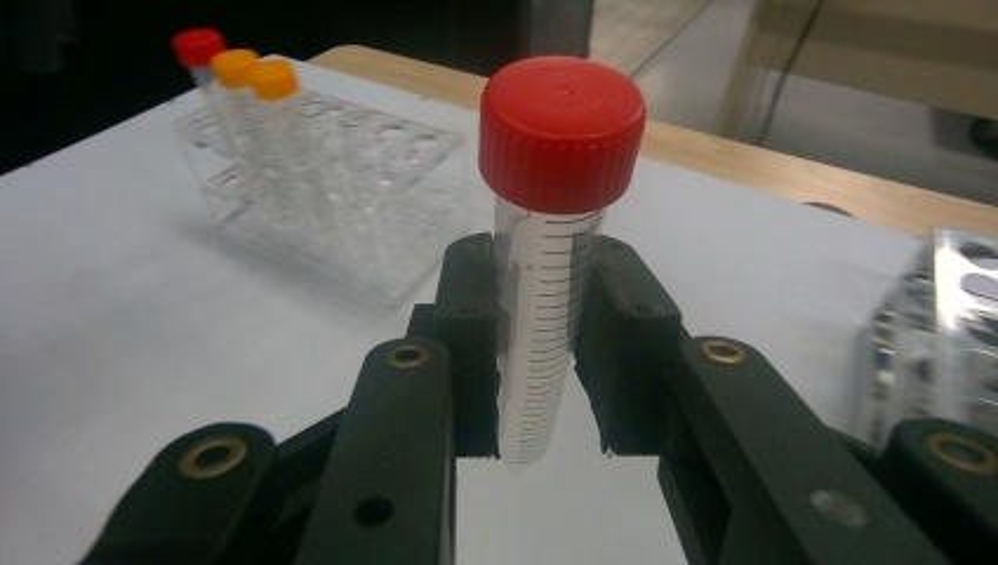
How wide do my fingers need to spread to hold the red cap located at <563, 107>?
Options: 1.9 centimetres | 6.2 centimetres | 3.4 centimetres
1.9 centimetres
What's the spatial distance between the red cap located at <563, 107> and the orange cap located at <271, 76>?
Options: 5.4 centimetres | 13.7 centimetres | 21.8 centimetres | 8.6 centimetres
21.8 centimetres
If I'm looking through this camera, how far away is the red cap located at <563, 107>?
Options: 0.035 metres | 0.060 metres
0.060 metres
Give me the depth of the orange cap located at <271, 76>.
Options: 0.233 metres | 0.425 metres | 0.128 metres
0.233 metres
